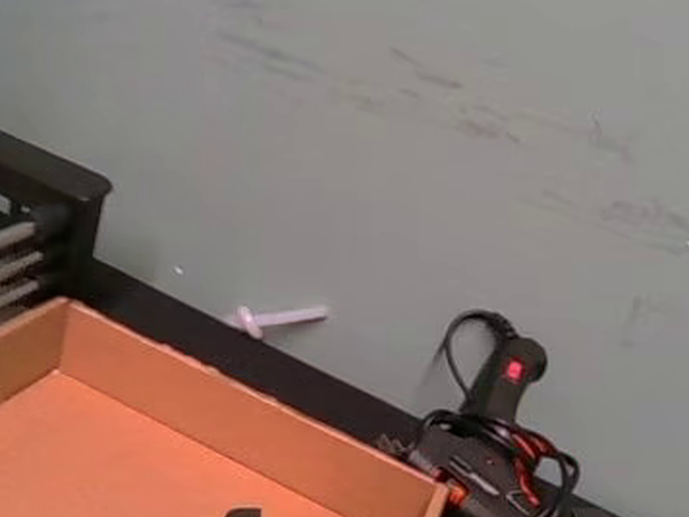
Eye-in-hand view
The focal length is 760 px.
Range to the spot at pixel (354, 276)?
43.8cm.
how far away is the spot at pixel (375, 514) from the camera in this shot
34.1cm.
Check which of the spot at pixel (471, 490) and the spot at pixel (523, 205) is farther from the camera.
The spot at pixel (523, 205).
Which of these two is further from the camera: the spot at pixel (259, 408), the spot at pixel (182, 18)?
The spot at pixel (182, 18).
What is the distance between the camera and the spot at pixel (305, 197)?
43.5cm.
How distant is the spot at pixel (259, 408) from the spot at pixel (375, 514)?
7.2cm.
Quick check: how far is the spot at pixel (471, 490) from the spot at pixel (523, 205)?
14.7cm.
